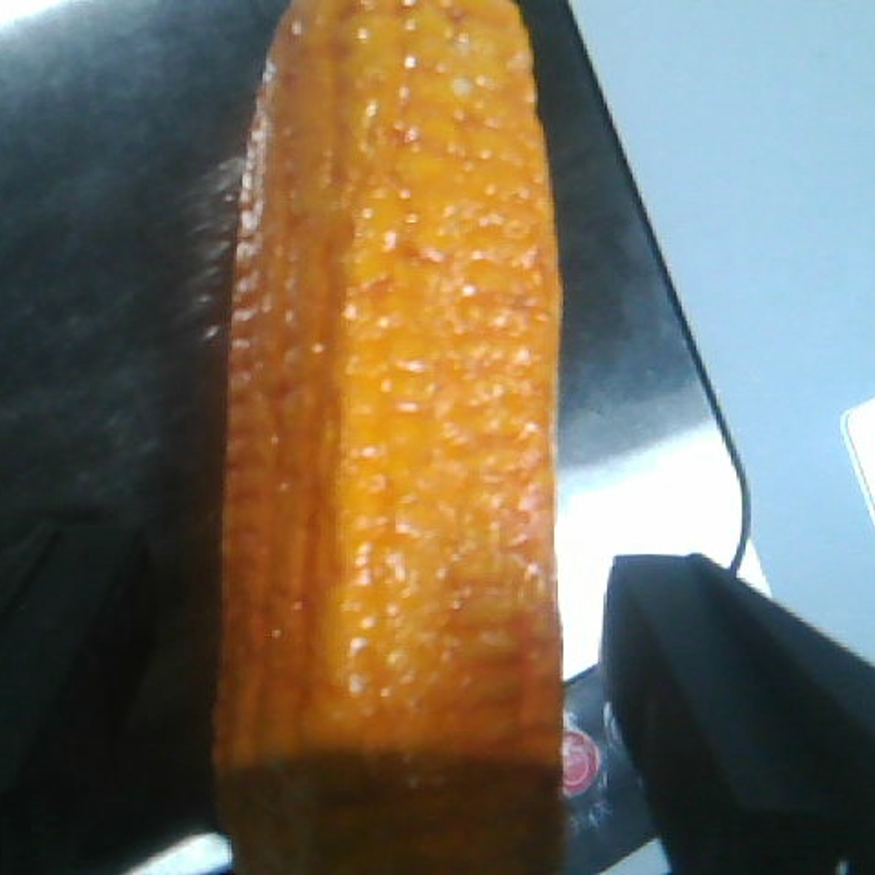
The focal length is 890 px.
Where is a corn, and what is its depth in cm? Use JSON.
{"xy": [387, 715], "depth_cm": 8.6}
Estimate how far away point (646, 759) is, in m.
0.096
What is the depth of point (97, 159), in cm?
13.2
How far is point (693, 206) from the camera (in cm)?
21.0
